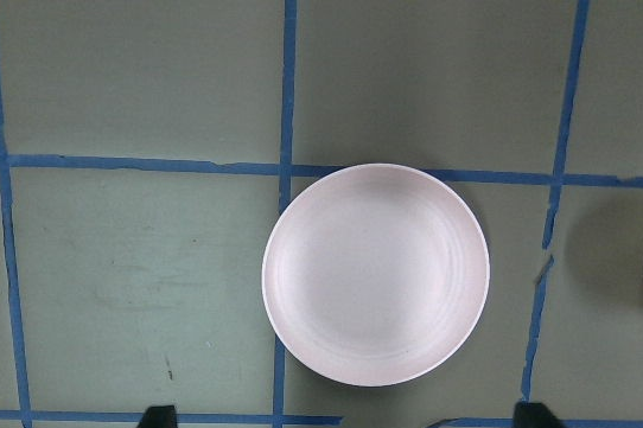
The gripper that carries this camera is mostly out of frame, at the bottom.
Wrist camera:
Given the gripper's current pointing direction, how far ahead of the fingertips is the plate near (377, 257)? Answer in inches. 13.2
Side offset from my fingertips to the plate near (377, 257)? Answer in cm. 4.6 to the right
